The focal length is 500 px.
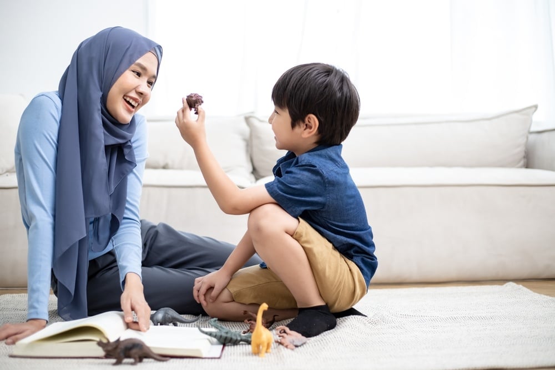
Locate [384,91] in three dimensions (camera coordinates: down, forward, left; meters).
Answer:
(-0.59, 3.14, -0.67)

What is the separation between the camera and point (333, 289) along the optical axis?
44.6 inches

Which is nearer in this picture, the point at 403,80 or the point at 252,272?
the point at 252,272

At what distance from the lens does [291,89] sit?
1186mm

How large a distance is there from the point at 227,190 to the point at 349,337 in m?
0.41

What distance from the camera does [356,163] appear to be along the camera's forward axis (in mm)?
2332

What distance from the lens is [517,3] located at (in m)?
3.04

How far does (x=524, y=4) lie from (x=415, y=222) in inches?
77.5

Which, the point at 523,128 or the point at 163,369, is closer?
the point at 163,369

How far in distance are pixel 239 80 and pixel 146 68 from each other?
1845 mm

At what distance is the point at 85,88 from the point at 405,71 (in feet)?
7.72

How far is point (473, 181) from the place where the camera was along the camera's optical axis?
1916 mm

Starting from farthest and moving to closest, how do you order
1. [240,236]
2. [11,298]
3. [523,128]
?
[523,128]
[240,236]
[11,298]

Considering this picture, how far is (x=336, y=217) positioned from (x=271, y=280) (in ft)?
0.78

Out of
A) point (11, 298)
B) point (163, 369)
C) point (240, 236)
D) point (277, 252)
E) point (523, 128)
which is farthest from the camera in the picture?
point (523, 128)

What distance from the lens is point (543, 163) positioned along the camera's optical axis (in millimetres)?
2271

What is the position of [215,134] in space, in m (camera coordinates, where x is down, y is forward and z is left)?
(-0.24, 2.36, 0.29)

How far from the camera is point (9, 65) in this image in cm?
317

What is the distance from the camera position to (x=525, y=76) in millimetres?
3047

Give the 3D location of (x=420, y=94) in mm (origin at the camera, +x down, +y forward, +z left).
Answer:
(-573, 3145, -903)

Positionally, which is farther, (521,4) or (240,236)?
(521,4)

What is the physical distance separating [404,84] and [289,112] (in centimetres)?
214

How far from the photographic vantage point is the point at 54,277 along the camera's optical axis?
1279 millimetres
